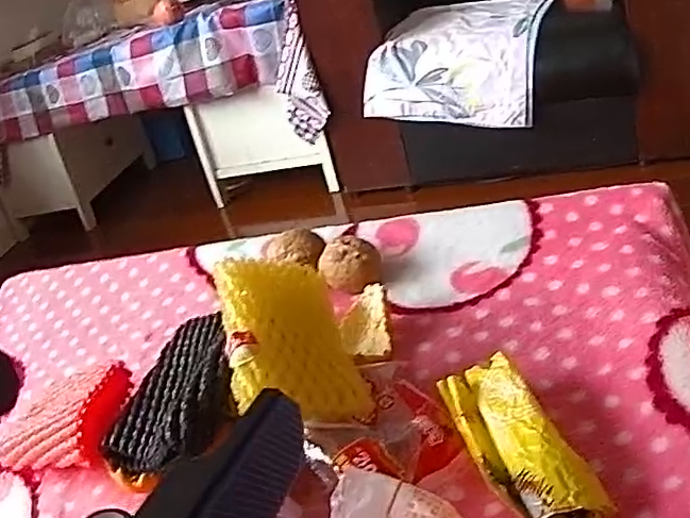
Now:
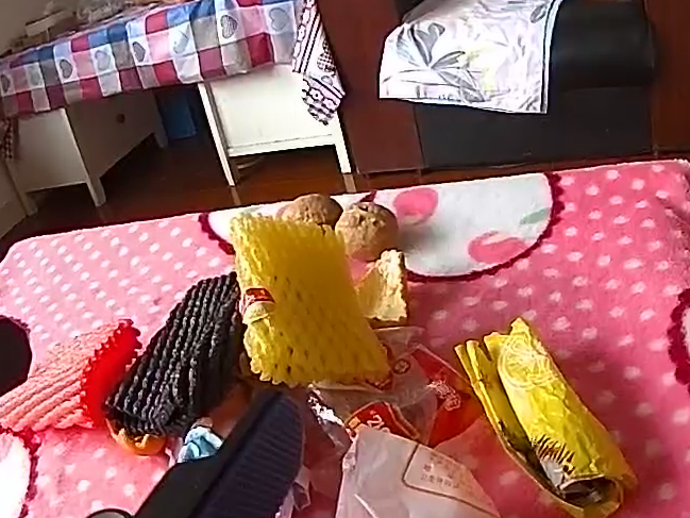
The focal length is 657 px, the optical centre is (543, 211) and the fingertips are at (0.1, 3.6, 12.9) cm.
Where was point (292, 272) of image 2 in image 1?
[276, 313]
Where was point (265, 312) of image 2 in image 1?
[251, 356]
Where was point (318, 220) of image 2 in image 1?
[301, 257]
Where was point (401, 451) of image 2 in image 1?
[385, 489]
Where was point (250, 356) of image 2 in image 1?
[237, 400]
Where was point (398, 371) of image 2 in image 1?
[382, 407]
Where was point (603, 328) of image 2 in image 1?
[582, 357]
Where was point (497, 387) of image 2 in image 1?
[478, 421]
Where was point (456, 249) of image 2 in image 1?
[438, 279]
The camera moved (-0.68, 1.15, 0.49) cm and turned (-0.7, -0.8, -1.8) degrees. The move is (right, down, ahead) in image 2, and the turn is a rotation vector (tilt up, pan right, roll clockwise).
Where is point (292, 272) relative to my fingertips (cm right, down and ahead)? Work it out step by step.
In image 1: (276, 313)
Lens distortion: too large to triangulate
Depth ≈ 25.7 cm
Right of the camera ≈ -10.3 cm
Down from the camera ≈ 2.5 cm
Offset = (right, down, depth) − fingertips = (-10.3, 2.5, 25.7) − (0.1, 3.6, 12.9) = (-10.4, -1.1, 12.8) cm
If I closed now, would that point be between the fingertips? no
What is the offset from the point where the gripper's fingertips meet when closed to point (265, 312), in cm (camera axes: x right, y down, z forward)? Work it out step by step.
In image 1: (251, 356)
Lens distortion: too large to triangulate
Depth ≈ 22.9 cm
Right of the camera ≈ -10.4 cm
Down from the camera ≈ 3.8 cm
Offset = (right, down, depth) − fingertips = (-10.4, 3.8, 22.9) − (0.1, 3.6, 12.9) = (-10.5, 0.2, 10.0) cm
If I closed now, would that point be between the fingertips? no
